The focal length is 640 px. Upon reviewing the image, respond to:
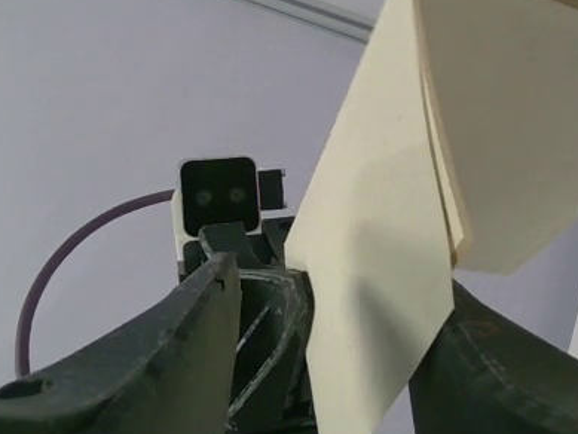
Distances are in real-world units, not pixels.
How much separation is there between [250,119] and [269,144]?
4.5 cm

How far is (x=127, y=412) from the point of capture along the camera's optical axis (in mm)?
67

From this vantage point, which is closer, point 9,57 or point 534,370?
point 534,370

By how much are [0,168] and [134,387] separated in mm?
890

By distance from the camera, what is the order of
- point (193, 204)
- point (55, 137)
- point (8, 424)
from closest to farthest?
point (8, 424)
point (193, 204)
point (55, 137)

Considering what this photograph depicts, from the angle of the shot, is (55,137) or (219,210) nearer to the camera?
(219,210)

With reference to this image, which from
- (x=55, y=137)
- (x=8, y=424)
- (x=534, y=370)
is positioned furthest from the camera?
(x=55, y=137)

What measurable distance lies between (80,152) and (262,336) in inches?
27.91

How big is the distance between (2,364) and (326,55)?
59.9 cm

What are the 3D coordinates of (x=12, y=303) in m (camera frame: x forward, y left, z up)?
(0.857, 0.362, -0.113)

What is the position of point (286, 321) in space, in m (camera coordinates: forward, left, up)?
(0.223, 0.001, -0.036)

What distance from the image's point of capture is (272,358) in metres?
0.233

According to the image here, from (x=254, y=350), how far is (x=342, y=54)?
71.7 cm

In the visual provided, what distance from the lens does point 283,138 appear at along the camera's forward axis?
887 mm

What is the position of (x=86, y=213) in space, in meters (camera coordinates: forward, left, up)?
(0.872, 0.272, 0.007)

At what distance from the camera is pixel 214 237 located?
320 mm

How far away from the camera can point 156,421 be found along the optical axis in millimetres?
76

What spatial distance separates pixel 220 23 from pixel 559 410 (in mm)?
902

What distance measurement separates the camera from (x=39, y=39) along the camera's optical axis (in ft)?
2.944

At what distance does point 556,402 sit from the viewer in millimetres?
63

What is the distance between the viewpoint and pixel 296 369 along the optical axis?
0.767ft

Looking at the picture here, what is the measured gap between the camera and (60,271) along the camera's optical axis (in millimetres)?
864

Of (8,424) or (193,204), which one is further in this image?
(193,204)
